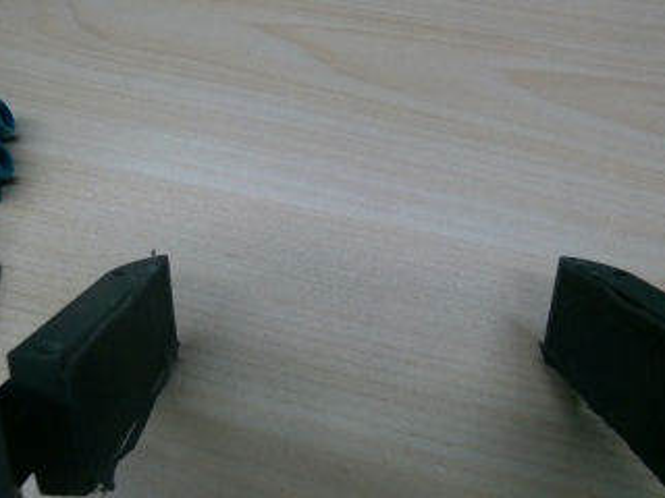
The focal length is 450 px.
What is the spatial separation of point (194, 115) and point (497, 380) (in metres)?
0.11

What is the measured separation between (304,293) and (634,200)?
0.303 ft

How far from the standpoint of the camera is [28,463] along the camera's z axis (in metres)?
0.05

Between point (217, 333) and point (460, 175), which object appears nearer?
point (217, 333)

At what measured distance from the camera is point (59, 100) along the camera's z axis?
138mm

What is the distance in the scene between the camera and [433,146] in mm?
131

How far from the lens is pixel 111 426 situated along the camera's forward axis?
0.204 feet

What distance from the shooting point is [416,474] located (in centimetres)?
9.0

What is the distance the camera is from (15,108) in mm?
136

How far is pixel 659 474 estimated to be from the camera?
66 mm

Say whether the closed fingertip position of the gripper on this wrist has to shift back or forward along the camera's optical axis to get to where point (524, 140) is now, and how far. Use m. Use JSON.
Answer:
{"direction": "forward", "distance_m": 0.020}

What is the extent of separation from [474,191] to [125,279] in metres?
0.09

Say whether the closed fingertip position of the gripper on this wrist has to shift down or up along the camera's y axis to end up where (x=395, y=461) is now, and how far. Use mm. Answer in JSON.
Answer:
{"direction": "down", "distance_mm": 37}

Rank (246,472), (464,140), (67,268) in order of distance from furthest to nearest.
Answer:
(464,140) > (67,268) > (246,472)

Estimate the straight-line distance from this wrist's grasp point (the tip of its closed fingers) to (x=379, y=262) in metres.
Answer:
0.006

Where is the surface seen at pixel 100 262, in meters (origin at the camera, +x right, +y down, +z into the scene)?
(-0.058, 0.003, 0.111)

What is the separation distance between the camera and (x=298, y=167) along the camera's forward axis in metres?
0.13

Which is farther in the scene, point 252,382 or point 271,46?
point 271,46

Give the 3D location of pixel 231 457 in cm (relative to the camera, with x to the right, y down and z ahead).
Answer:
(-2.1, 4.2, 9.1)

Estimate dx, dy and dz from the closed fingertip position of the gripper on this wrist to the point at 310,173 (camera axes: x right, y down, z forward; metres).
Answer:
(-0.012, -0.027, 0.013)

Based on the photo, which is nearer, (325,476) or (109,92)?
(325,476)

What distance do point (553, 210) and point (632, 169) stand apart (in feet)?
0.10

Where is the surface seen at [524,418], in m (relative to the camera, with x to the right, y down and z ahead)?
(0.040, 0.036, 0.096)

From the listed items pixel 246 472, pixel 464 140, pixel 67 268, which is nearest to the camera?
pixel 246 472

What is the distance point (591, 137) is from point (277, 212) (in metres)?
0.09

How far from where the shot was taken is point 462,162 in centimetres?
12.8

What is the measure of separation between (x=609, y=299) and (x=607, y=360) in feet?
0.03
